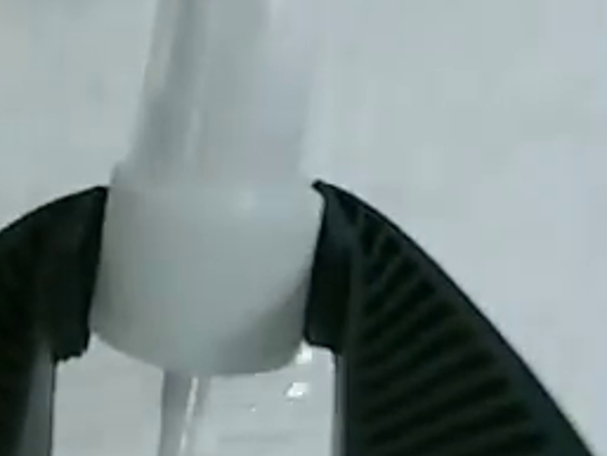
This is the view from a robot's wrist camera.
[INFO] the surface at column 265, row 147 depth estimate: 12.5 cm
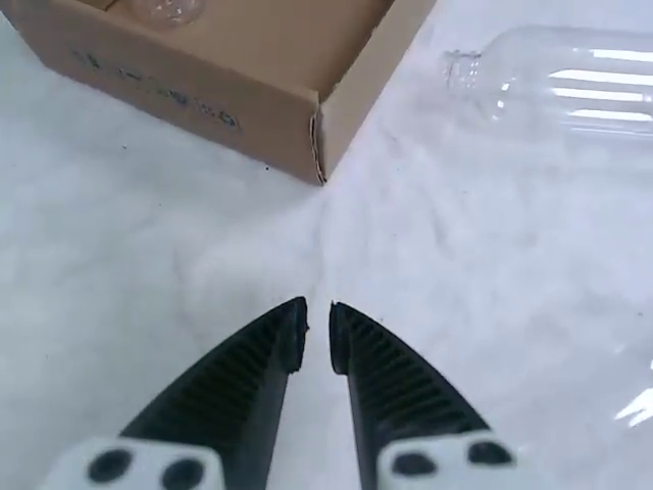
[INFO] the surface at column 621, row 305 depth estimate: 18.1 cm
